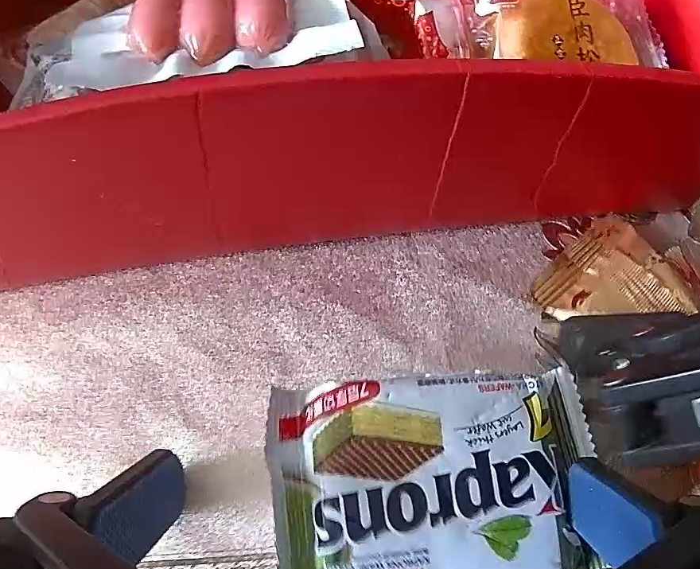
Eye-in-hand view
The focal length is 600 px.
Measured from the camera, the spot at (178, 407) is 0.16m away.
From where the picture was taken, the spot at (583, 77) is about 0.14m away.
From the lens, the spot at (151, 206) is about 0.15m away.
Of the spot at (232, 41) and the spot at (482, 463), the one sitting further away is the spot at (232, 41).
Looking at the spot at (39, 133) and the spot at (24, 381), the one further back is the spot at (24, 381).
A straight line from the spot at (232, 41) to the spot at (482, 463) would be 0.13m long.
